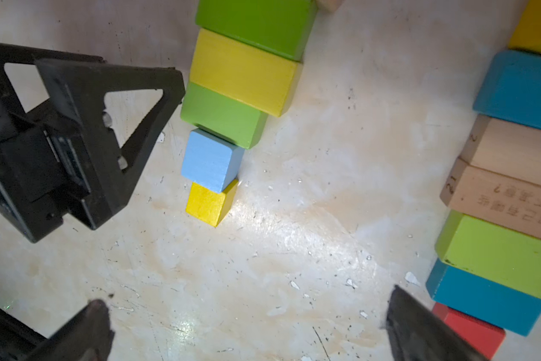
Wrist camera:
- For the log: distance between the shorter green brick at <235, 121> and the yellow brick at <237, 70>? Use mm. A rough figure will do. Answer in JSON.
- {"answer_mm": 29}
- The yellow brick at <237, 70> — how long is it? Use mm. A rough figure will do. Answer in JSON.
- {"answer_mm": 63}
- Could you figure out which of the wide green brick at <263, 14> and the light blue cube at <212, 161> is farther away? Answer in JSON.
- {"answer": "light blue cube"}
